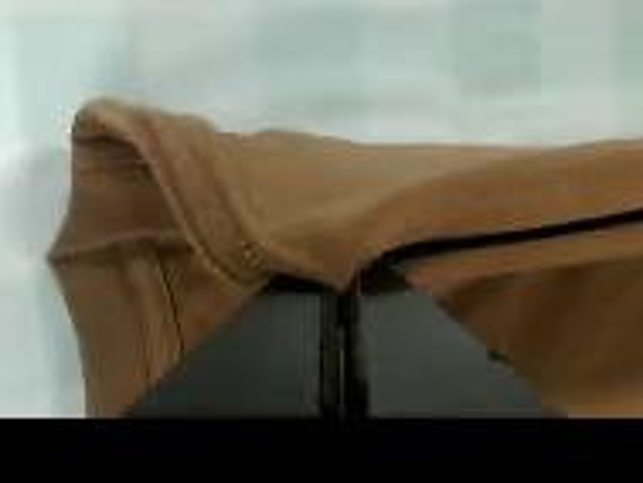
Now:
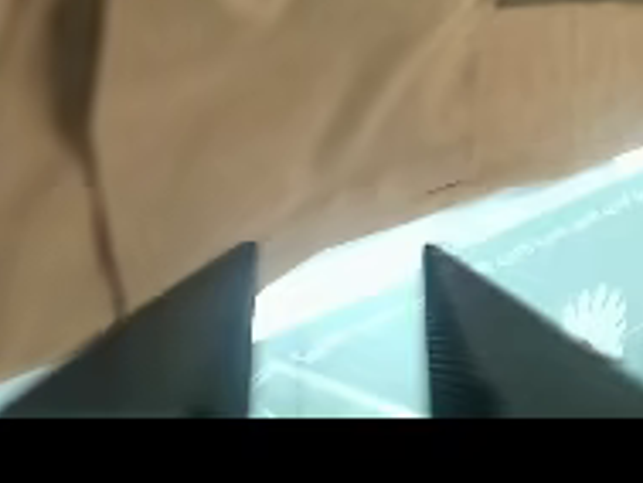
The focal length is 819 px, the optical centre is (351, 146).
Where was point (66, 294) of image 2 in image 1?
out of view
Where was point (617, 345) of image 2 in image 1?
out of view
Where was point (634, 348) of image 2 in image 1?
out of view
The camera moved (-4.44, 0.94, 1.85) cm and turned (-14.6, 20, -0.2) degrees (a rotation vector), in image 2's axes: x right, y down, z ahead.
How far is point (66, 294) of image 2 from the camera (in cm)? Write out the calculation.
Same point in image 1: out of view, so can't triangulate
Depth by eye ≈ 27.3 cm
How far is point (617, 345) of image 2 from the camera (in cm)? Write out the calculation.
Same point in image 1: out of view, so can't triangulate
Depth by eye ≈ 57.9 cm
